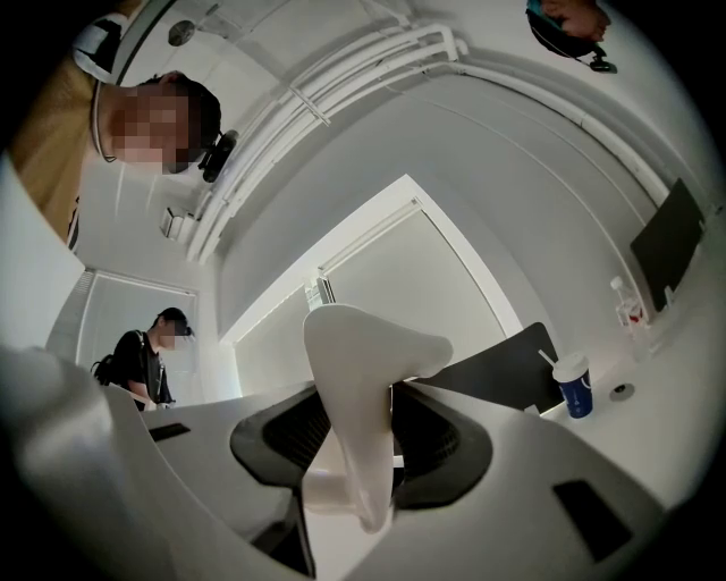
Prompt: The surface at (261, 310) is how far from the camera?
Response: 1.207 metres

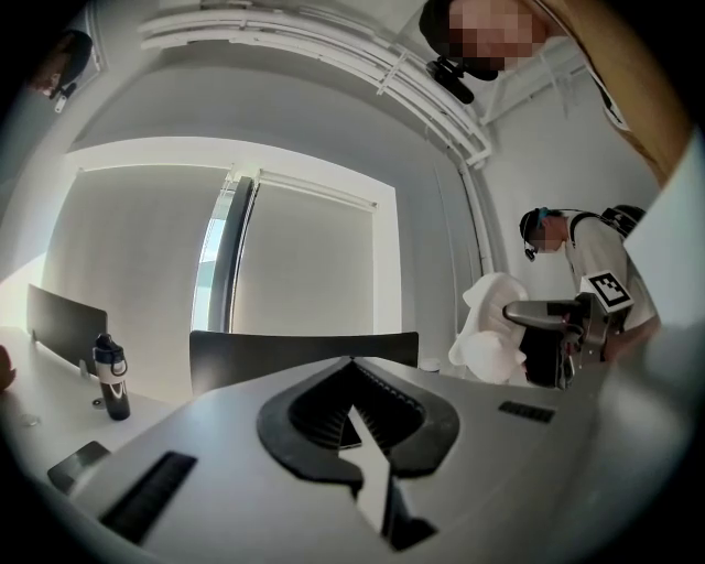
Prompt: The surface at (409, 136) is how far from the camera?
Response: 1.134 metres

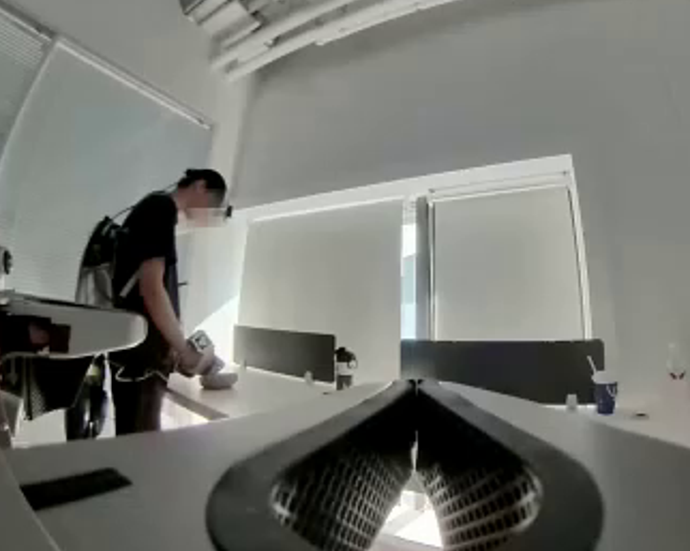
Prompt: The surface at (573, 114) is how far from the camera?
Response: 1.073 metres

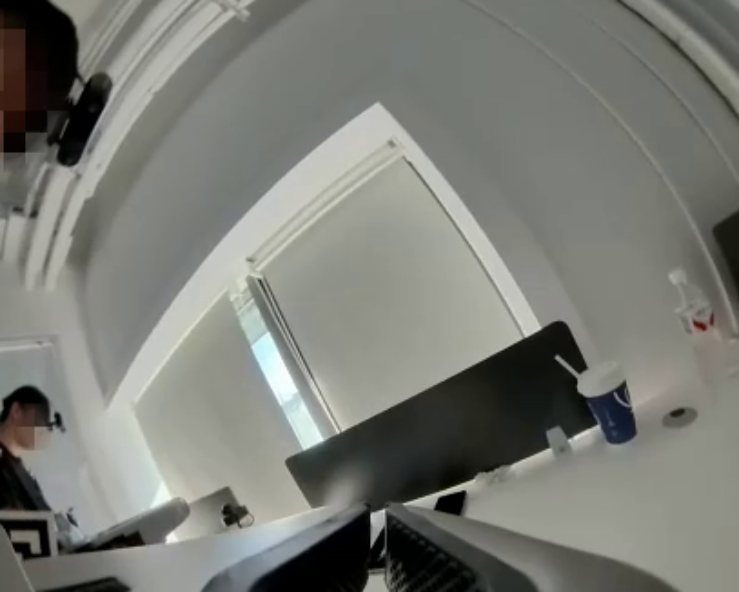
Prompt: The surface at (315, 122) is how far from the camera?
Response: 0.858 metres

